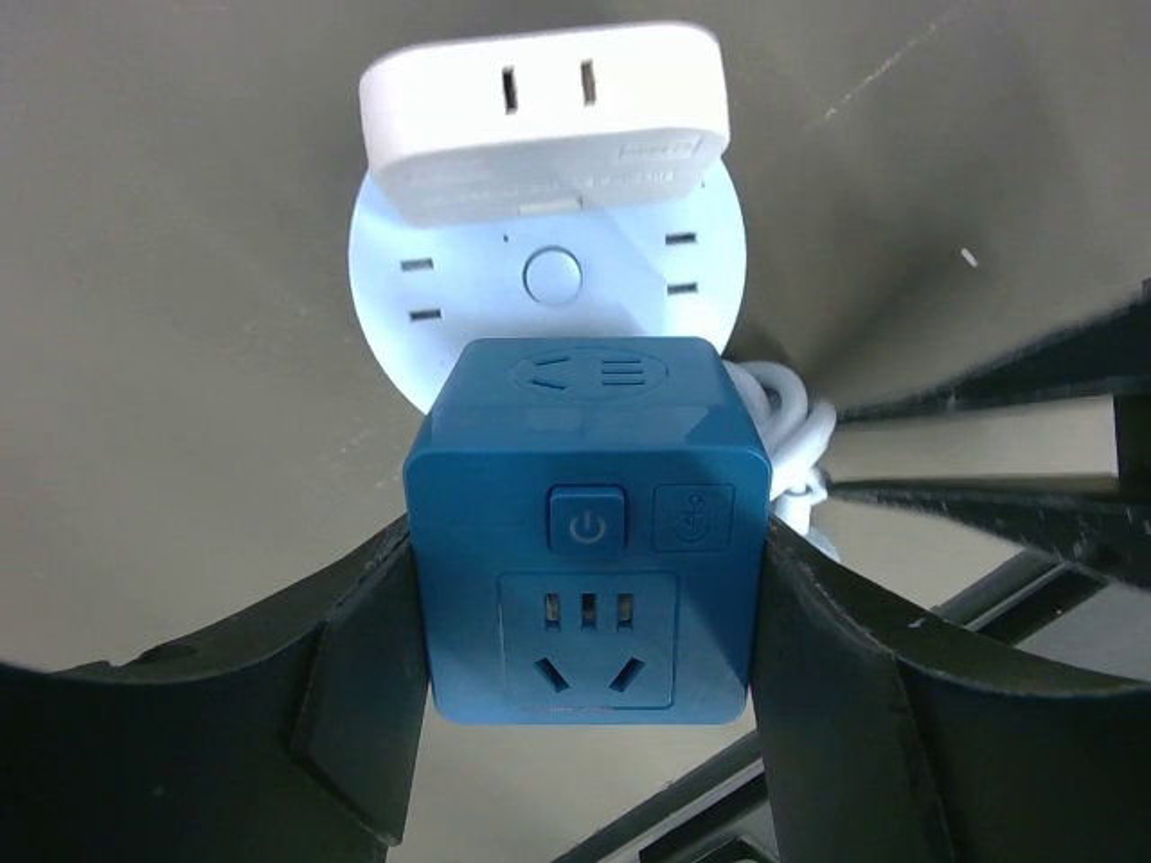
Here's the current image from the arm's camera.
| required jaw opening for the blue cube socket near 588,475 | 58 millimetres |
